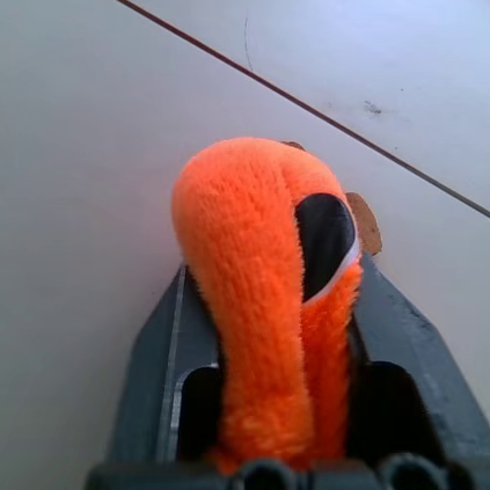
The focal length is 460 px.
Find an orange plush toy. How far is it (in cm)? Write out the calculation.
Pixel: (265, 228)
Opposite edges: (211, 312), (357, 288)
Span in the image = √((357 − 211)² + (312 − 288)²) = 148 px
Physical span ≈ 2.2 cm
Distance from the camera = focal length × physical span / span in the image = 460 × 2.2 / 148 = 6.8 cm
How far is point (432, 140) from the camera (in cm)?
16.7
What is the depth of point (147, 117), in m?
0.12
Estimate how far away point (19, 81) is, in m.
0.12
